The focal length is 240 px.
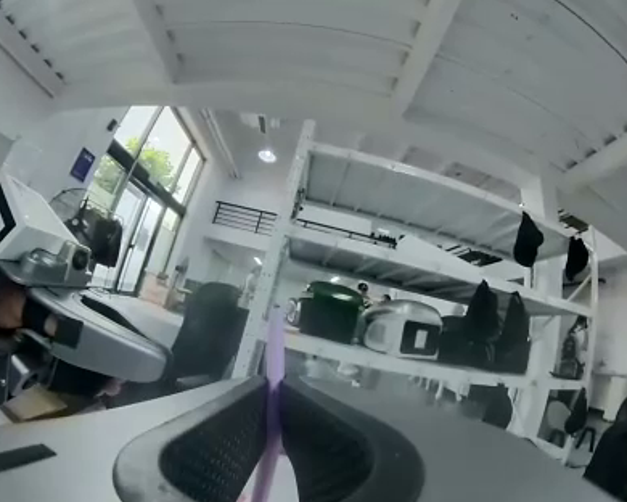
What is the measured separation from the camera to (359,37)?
131.0 cm

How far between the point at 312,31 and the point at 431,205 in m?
1.36

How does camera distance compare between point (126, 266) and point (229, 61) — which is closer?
point (229, 61)

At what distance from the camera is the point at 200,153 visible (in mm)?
5610

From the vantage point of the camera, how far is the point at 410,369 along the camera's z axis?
876mm

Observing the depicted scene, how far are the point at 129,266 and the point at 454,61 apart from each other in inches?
224.24

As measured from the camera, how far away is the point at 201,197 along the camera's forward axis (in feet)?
18.84

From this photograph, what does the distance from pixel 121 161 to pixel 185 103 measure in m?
2.70

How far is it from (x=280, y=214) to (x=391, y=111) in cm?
143.7

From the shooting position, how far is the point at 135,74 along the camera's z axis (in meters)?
1.60

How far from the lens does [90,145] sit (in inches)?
95.95

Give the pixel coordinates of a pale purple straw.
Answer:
[262,488]

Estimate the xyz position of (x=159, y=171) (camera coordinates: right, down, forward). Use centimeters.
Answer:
(-321.7, -171.7, 442.0)

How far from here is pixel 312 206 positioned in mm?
1639

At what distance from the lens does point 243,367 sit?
32.45 inches

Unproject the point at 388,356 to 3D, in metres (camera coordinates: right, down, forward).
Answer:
(0.311, 0.428, 0.940)

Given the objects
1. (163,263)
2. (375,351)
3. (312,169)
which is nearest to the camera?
(375,351)

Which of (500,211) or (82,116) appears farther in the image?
(82,116)
